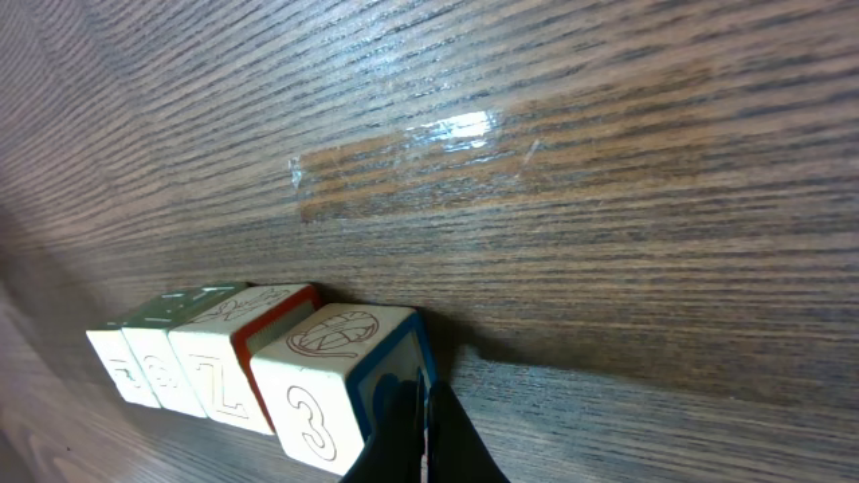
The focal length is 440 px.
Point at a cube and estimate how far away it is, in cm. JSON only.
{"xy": [329, 369], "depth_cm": 8.7}
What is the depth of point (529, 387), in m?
0.098
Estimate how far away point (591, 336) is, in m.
0.085
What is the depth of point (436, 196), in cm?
9.1
